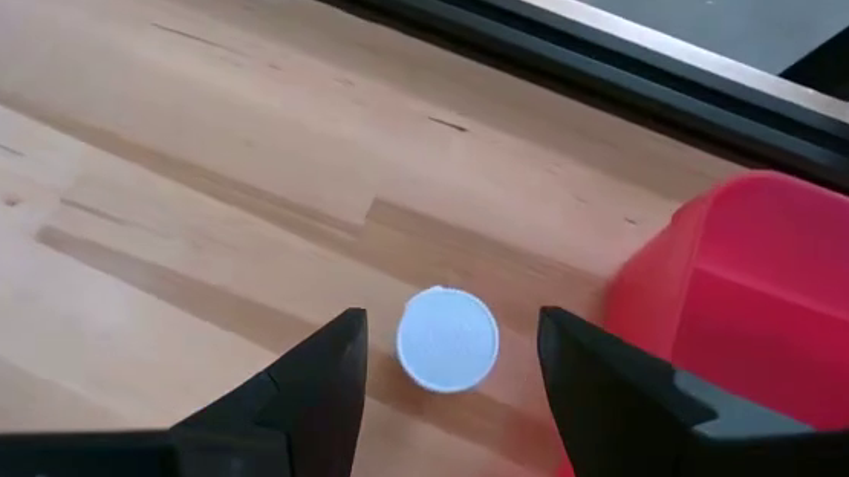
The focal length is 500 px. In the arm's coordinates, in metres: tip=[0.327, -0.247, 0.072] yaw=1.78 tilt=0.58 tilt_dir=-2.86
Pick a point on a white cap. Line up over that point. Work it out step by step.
White cap: pixel (448, 326)
Going straight down, the gripper lands at: (457, 328)
Gap right in the image ≈ -0.002 m
Gap up in the image ≈ 0.001 m
Image right, in the arm's axes = (cos(yaw), sin(yaw)) = (cos(1.78), sin(1.78)) = (-0.208, 0.978)
Image up, in the arm's axes = (-sin(yaw), cos(yaw)) = (-0.978, -0.208)
Move = gap right × image right + gap up × image up = -0.002 × (-0.208, 0.978) + 0.001 × (-0.978, -0.208) = (-0.001, -0.002) m
New position = tip + move = (0.327, -0.247) + (-0.001, -0.002) = (0.326, -0.249) m
Length of the move = √((-0.001)² + (-0.002)²) = 0.002 m
Already lined up (within 0.02 m)? 0.002 < 0.02, so yes
